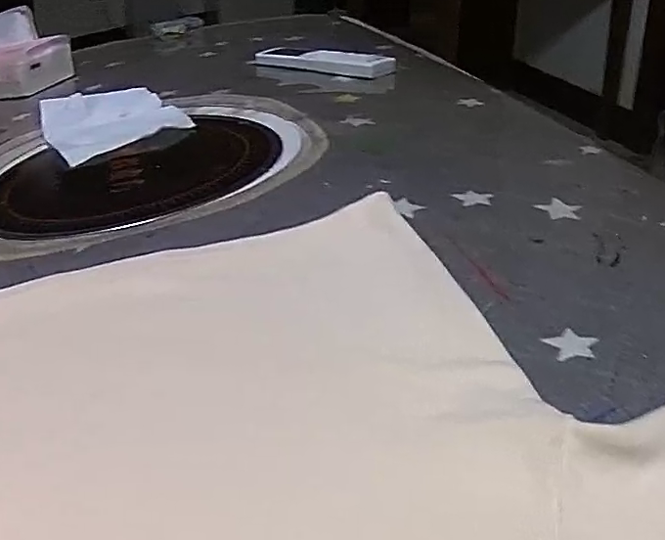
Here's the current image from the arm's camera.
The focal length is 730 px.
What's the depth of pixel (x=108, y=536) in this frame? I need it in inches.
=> Pixel (x=108, y=536) sits about 8 inches away.
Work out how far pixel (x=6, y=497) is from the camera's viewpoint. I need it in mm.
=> 228 millimeters from the camera.
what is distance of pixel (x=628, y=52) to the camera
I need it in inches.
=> The camera is 97 inches from pixel (x=628, y=52).
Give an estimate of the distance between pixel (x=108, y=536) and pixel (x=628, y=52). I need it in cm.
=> Looks like 268 centimeters.
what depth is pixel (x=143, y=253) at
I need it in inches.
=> 16 inches or so.
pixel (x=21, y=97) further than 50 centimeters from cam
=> Yep.
